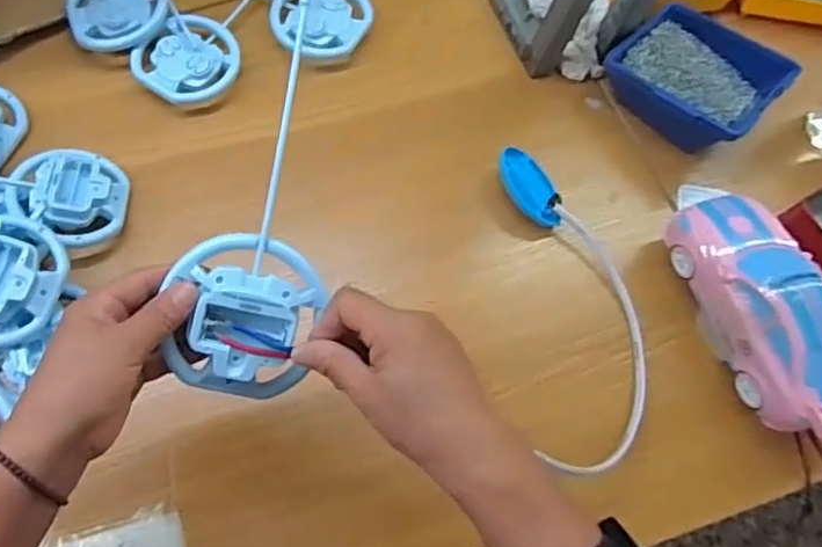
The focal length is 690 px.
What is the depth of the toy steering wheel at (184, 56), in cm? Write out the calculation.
Edges: (129, 62), (240, 62)
Real size ≈ 11.0 cm
Apparent size = 240 - 129 = 111 px
Depth = focal length · real size / apparent size = 690 · 11.0 / 111 = 68.4 cm
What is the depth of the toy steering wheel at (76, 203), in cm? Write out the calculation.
Edges: (9, 199), (130, 199)
Real size ≈ 10.7 cm
Apparent size = 130 - 9 = 121 px
Depth = focal length · real size / apparent size = 690 · 10.7 / 121 = 61.0 cm
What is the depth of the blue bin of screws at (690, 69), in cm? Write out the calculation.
Edges: (633, 32), (754, 126)
Real size ≈ 14.7 cm
Apparent size = √((754 - 633)² + (126 - 32)²) = 153 px
Depth = focal length · real size / apparent size = 690 · 14.7 / 153 = 66.3 cm
